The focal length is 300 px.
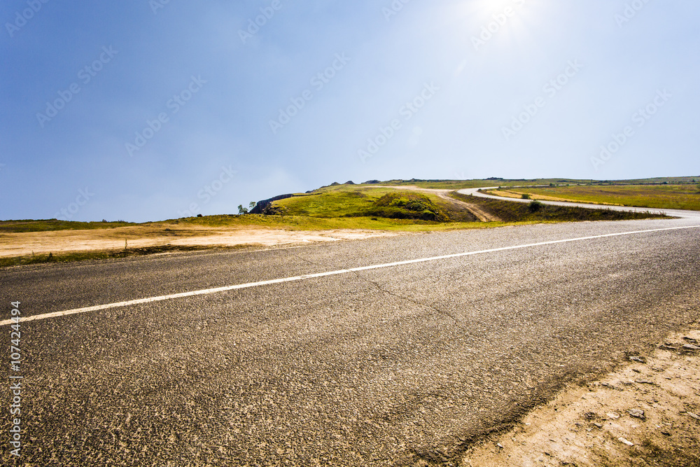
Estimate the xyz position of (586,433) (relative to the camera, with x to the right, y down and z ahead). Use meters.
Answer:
(1.61, 1.36, 2.06)

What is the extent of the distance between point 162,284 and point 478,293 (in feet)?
16.0

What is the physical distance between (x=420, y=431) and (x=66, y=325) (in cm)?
394

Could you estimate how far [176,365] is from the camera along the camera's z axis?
8.93ft

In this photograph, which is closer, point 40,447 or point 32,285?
point 40,447

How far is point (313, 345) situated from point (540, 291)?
3.51m

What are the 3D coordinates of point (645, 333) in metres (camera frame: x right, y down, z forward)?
(3.25, 1.10, 3.33)

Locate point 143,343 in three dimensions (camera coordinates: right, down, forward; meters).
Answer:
(-2.10, 1.11, 3.07)

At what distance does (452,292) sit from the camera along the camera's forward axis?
175 inches

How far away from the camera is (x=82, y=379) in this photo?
2.52 m

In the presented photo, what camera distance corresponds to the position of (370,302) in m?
4.12

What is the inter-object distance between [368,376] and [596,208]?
40647mm

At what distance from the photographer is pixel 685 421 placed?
215cm

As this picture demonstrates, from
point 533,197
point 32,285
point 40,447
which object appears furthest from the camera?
point 533,197

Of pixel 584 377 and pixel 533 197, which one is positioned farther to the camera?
pixel 533 197

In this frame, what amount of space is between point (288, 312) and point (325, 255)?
10.5ft

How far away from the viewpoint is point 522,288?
4.62 metres

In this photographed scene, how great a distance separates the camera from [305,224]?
1780 centimetres

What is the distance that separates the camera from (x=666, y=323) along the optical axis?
3592 mm

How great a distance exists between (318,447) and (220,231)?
13199 millimetres

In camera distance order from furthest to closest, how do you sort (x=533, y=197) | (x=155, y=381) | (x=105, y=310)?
(x=533, y=197)
(x=105, y=310)
(x=155, y=381)

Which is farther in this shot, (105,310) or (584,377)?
(105,310)

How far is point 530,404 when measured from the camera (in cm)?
230
